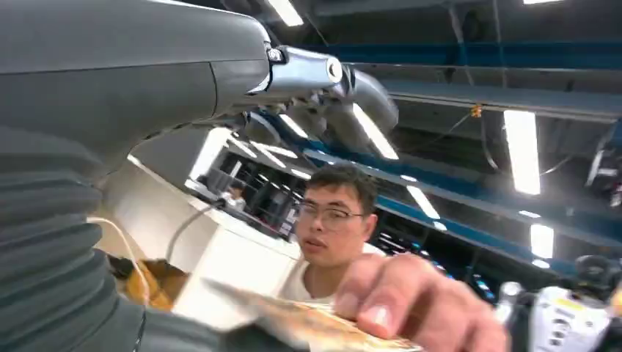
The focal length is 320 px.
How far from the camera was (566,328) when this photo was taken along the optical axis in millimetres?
1469

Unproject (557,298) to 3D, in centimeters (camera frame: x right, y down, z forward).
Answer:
(122.3, 59.6, 155.6)

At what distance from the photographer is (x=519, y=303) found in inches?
68.23

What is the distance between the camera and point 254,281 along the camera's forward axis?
1.980 feet

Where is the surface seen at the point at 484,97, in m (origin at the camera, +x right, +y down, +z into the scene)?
(1.271, -0.587, 2.308)

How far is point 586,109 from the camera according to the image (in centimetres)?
190.7

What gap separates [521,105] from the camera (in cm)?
213.8

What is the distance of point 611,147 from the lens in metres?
1.71

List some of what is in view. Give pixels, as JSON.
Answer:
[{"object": "card", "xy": [316, 325]}]

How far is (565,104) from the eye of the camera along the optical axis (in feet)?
6.53

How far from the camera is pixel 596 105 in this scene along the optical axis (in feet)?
6.20

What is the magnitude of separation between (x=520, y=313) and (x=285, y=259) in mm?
1689
